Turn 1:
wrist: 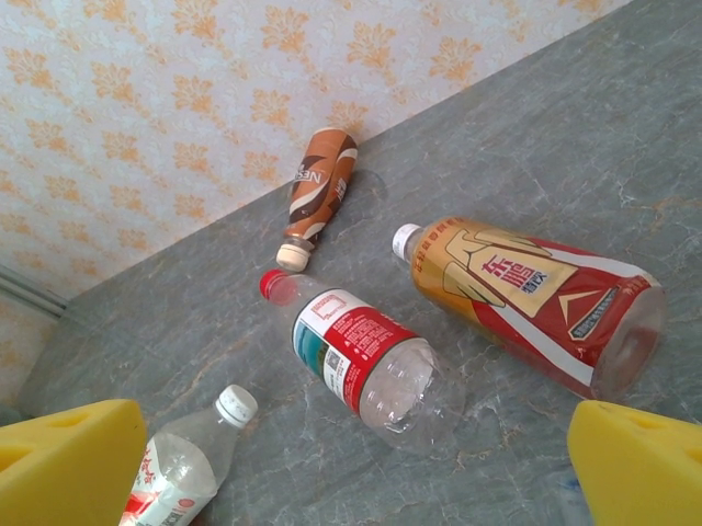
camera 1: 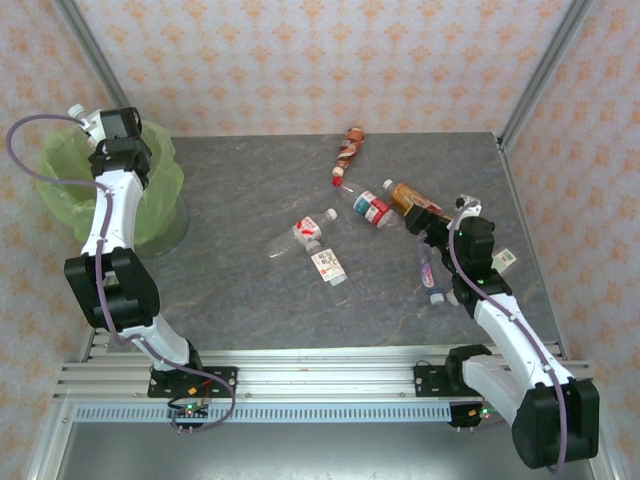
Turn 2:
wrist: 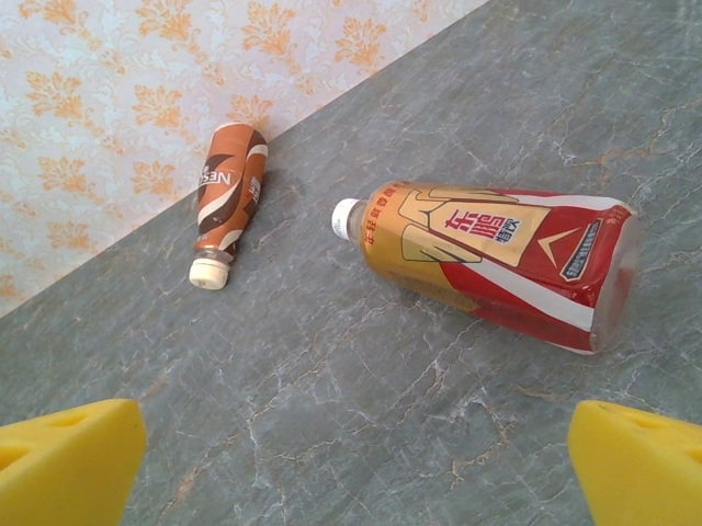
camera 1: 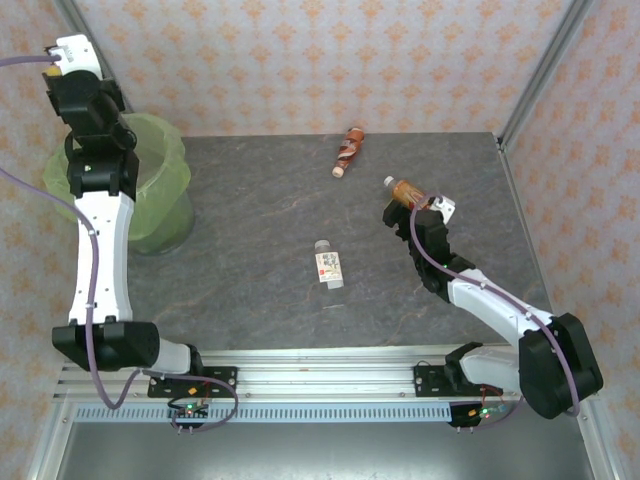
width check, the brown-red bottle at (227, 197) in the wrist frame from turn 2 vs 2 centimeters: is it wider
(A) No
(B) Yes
(B) Yes
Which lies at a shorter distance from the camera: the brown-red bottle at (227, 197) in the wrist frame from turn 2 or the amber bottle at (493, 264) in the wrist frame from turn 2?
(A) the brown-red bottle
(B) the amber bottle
(B) the amber bottle
